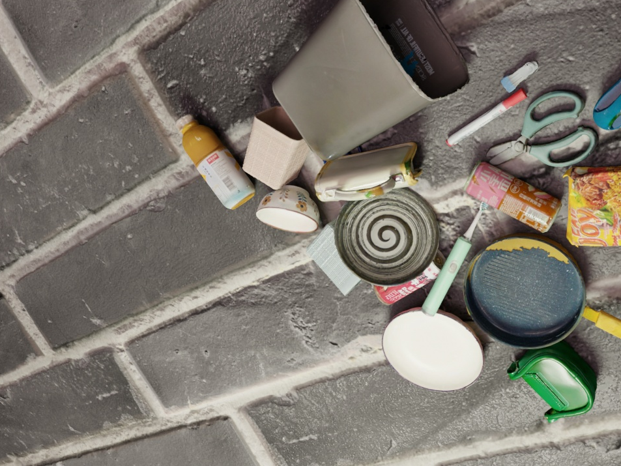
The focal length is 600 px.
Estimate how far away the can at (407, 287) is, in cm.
106.3
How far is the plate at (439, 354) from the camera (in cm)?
109.6
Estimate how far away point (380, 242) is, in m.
1.006
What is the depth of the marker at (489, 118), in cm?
93.5
